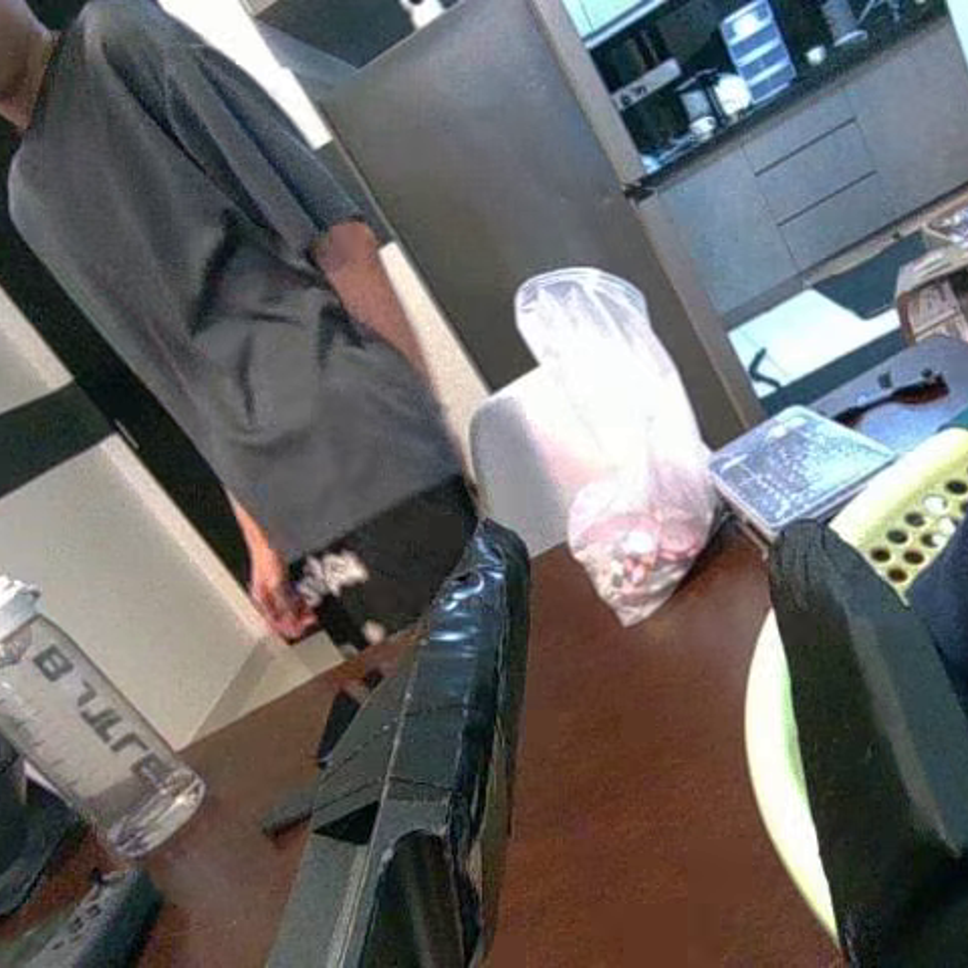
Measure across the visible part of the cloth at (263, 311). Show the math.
True size ~ 59.4 cm
Edge pixels: (55, 54), (413, 496)
Size in pixels = sqrt((413 - 55)**2 + (496 - 54)**2) = 569 px
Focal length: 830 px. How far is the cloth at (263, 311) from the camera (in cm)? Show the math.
Depth = focal length * true size / size in pixels = 830 * 59.4 / 569 = 86.6 cm
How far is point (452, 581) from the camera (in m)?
0.091
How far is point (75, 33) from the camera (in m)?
0.849
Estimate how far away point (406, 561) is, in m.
0.916
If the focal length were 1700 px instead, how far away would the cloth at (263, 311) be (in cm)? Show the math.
Depth = focal length * true size / size in pixels = 1700 * 59.4 / 569 = 177.5 cm
